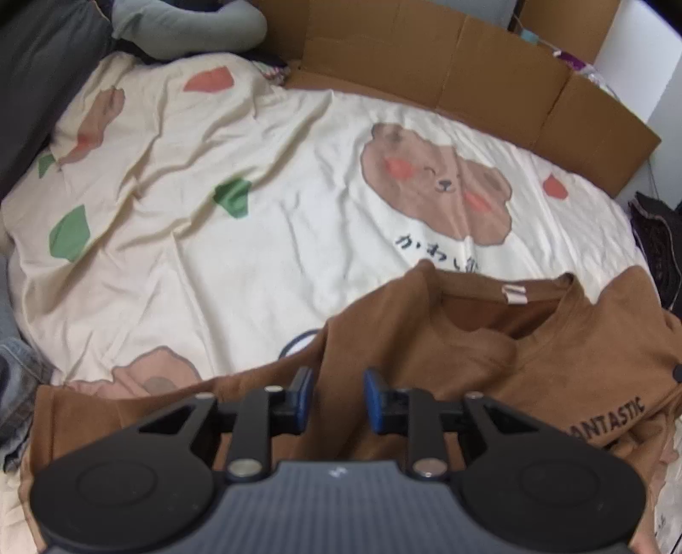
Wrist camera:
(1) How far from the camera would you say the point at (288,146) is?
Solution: Somewhere near 33.4 cm.
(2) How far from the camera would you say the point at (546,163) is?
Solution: Somewhere near 44.3 cm.
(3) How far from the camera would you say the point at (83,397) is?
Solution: Somewhere near 16.5 cm.
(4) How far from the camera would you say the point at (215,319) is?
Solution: Somewhere near 22.4 cm.
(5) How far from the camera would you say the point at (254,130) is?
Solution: Somewhere near 33.8 cm.
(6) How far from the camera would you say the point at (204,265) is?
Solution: Somewhere near 24.5 cm.
